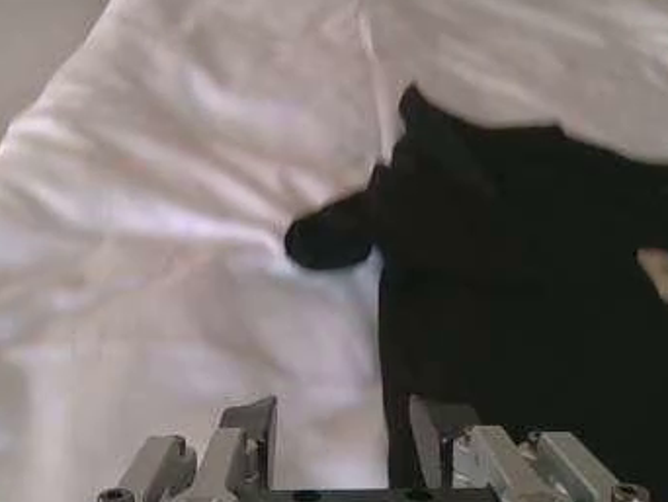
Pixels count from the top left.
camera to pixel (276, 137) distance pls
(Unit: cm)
60.6 cm or so.
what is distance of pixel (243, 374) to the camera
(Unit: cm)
About 36.9 cm.
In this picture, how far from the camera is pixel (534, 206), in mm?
531 mm.
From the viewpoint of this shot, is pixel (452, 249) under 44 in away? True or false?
True
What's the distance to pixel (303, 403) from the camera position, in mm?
Looks like 363 mm.
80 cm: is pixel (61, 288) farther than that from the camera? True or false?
False
